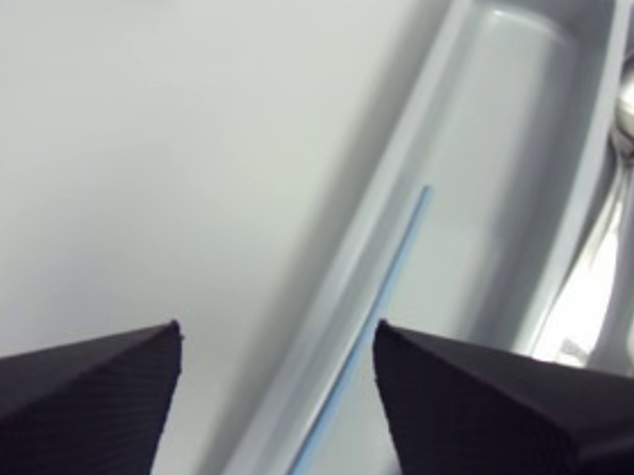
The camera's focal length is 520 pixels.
How far from the camera would you say the thin blue stick @ (360, 342) is, in mm? Leave out the unit. 249
How long would a straight line from the point at (353, 157) to the thin blue stick @ (360, 342) be, in mm? Leave out the unit. 96
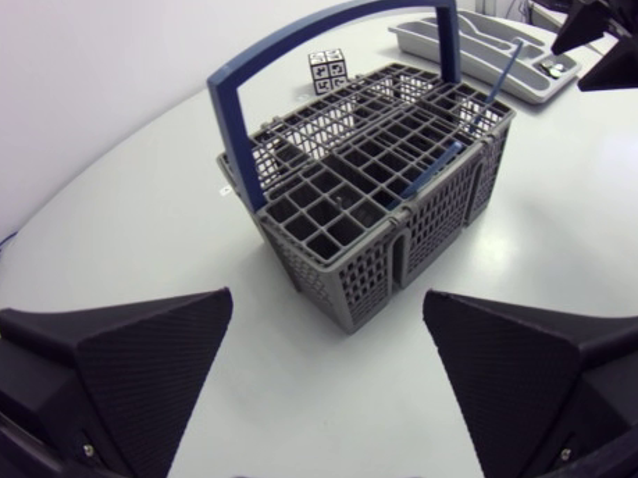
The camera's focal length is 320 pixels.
How far from the camera would you say the basket @ (369, 186) is, in mm? Leave out the unit. 206
How long would a straight line from the basket @ (369, 186) to the point at (185, 402) be, in mm? Leave out the unit. 171
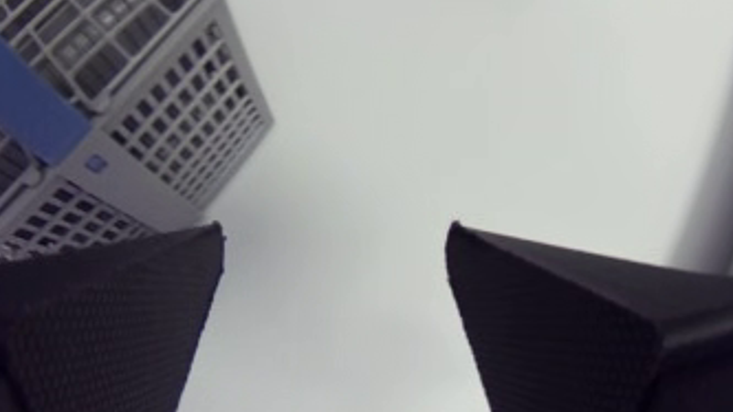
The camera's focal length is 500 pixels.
How far from the camera would you say the basket @ (75, 47) is, in mm? Leave out the unit. 140
How long would a straight line from the basket @ (75, 47) to the point at (502, 289) be, in mm? Leave out the unit. 147
